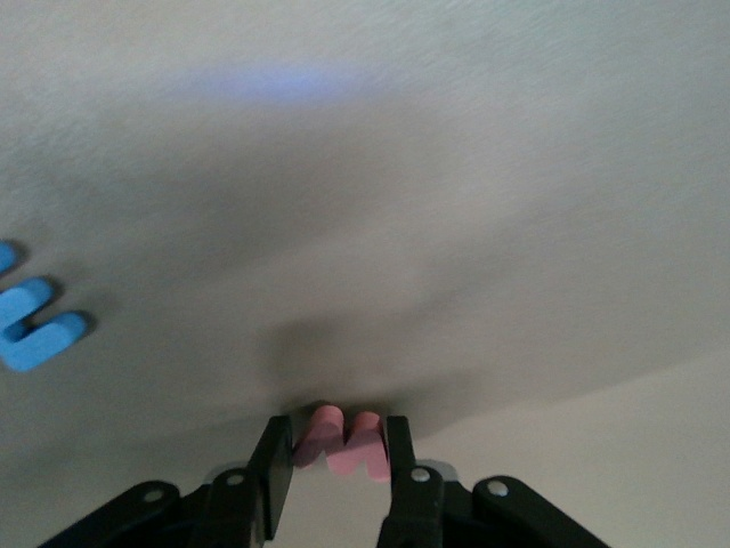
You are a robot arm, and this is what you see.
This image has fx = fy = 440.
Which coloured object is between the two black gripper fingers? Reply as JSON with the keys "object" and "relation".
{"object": "pink letter-shaped piece", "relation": "between the two black gripper fingers"}
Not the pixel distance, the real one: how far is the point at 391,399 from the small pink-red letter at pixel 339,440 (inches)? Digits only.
0.9
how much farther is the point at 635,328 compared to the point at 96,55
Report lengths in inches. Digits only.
1.8
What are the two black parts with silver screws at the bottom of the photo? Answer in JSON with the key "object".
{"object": "gripper fingers"}
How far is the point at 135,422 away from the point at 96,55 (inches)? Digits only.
4.6
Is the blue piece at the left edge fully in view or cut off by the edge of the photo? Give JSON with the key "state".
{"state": "cut off by the edge of the photo"}
